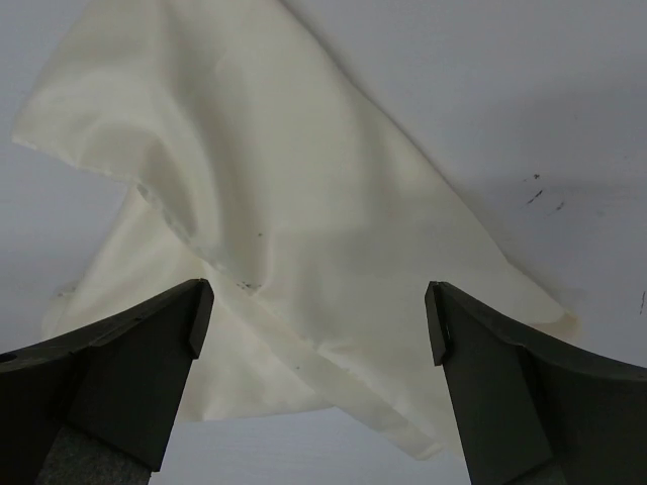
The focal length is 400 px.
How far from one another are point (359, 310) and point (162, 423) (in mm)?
148

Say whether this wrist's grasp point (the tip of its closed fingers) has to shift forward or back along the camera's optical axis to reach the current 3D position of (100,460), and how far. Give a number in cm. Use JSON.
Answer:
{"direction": "back", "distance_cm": 6.4}

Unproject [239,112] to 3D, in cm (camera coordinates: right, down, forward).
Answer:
(-5.7, -7.8, 24.3)

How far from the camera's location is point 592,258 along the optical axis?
0.224 meters

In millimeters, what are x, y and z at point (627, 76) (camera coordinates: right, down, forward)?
(156, -87, 208)

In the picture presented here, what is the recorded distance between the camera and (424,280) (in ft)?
0.784

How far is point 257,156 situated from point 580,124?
0.606 ft

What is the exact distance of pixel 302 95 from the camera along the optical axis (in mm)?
236

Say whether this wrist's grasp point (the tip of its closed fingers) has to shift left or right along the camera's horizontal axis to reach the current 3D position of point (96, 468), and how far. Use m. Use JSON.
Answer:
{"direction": "left", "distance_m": 0.045}

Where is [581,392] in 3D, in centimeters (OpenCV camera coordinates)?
(3.8, 2.3, 6.0)

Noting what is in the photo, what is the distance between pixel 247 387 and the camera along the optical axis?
26.9cm

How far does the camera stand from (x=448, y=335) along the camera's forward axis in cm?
13.0

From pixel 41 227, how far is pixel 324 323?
216 mm

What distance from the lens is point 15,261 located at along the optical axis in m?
0.291

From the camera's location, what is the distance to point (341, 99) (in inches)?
9.14

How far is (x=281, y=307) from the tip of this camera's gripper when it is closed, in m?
0.104

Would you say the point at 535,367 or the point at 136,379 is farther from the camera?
the point at 136,379

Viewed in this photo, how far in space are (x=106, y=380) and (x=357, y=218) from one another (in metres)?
0.173

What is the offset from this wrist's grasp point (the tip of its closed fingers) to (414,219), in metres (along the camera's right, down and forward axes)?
(0.055, -0.031, 0.086)

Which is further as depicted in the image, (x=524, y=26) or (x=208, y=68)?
(x=208, y=68)

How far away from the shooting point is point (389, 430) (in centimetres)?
25.4

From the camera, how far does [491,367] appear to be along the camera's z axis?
9.4 cm

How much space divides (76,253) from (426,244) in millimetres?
242

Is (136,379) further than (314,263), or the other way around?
(314,263)

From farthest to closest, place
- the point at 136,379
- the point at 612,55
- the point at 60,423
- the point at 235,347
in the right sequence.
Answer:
the point at 235,347, the point at 612,55, the point at 136,379, the point at 60,423

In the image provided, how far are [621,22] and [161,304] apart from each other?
0.841 feet

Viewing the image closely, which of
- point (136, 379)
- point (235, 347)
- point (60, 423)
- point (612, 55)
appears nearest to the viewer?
point (60, 423)
